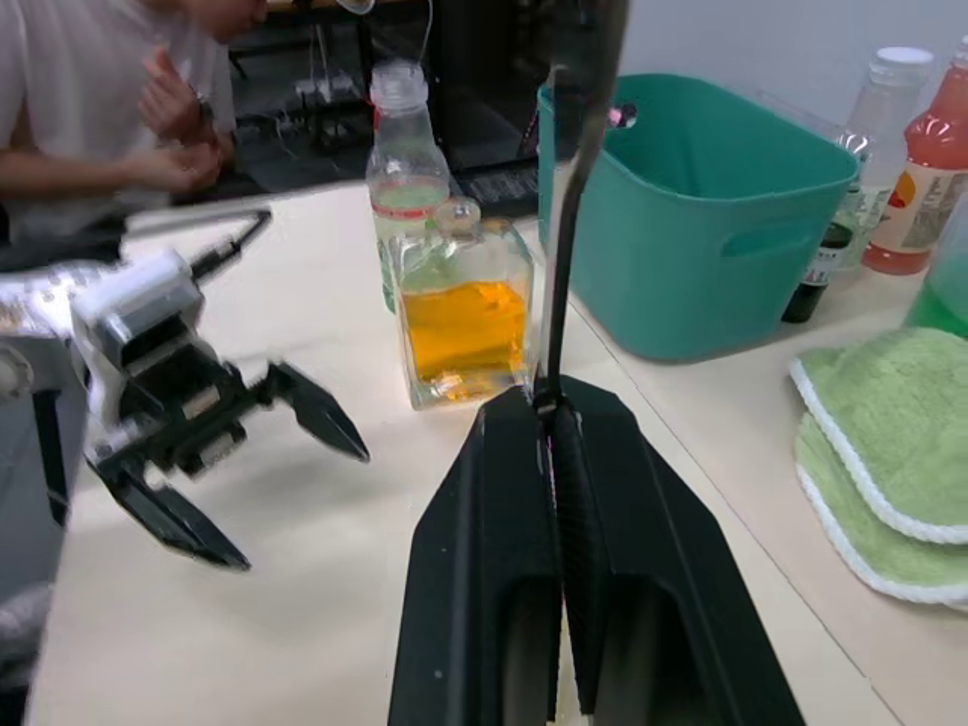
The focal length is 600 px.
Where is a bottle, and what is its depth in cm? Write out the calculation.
Pixel: (409, 177)
Opposite edges: (369, 189), (449, 177)
Apparent size = sqrt((449 - 369)^2 + (189 - 177)^2) = 81 px
True size: about 6.1 cm
Distance from the camera = focal length * true size / apparent size = 600 * 6.1 / 81 = 45.2 cm
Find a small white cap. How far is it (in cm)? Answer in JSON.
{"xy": [896, 67], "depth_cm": 43.5}
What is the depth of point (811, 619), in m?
0.322
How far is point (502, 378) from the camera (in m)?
0.443
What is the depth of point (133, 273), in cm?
24.9
